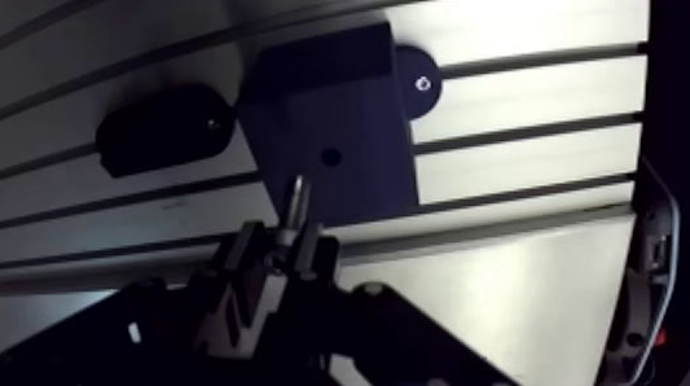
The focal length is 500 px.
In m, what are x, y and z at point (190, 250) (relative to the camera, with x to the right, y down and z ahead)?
(-0.124, 0.046, 0.385)

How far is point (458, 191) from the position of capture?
0.331 meters

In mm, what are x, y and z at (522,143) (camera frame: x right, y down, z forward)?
(114, -32, 304)

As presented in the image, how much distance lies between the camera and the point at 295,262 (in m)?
0.147

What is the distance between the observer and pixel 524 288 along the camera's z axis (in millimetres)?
376

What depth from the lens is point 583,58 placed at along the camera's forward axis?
267 millimetres

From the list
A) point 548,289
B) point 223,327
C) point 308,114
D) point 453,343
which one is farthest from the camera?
point 548,289

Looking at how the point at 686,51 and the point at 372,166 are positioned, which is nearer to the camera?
the point at 372,166

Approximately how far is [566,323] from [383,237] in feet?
0.633

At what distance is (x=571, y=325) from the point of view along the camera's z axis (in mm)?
404

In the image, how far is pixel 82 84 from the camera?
0.299 metres

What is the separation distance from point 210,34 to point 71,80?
0.113 meters

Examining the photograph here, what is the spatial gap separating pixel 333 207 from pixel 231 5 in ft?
0.417

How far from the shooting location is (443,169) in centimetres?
32.1

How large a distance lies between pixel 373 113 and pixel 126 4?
0.167 m

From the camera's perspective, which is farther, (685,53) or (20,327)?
(685,53)

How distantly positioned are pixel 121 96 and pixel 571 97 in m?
0.289

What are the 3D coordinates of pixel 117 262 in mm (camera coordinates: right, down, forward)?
(-199, 60, 398)

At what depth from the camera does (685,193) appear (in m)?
1.411

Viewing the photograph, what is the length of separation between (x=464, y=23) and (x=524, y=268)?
0.198m

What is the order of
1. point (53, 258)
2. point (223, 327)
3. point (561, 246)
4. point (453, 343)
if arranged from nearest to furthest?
point (453, 343), point (223, 327), point (561, 246), point (53, 258)

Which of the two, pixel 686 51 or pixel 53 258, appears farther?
pixel 686 51

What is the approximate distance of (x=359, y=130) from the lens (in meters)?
0.226
